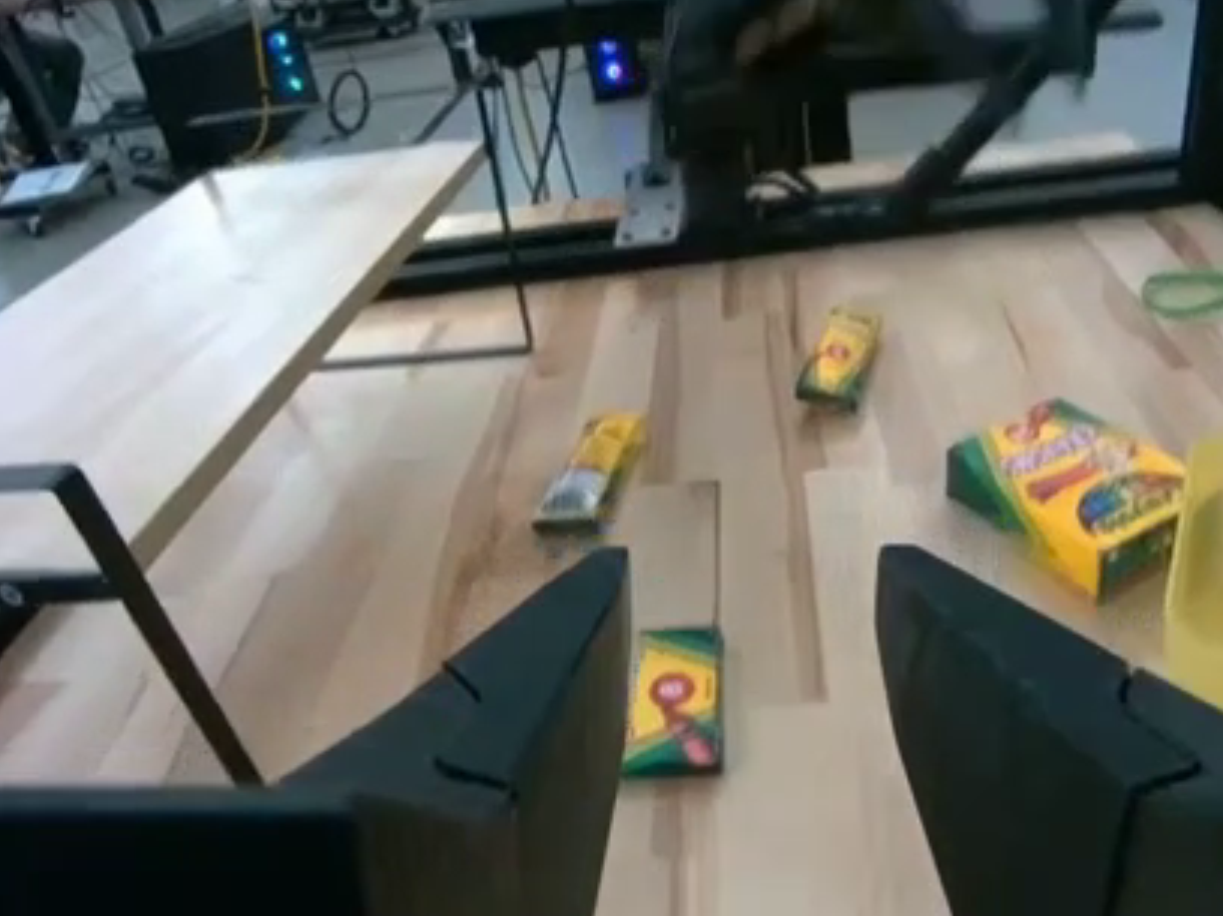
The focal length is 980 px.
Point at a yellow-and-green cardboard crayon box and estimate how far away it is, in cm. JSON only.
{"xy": [1074, 488], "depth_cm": 43.1}
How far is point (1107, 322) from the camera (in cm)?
59.9
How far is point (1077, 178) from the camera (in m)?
0.754
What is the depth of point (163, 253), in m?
0.515
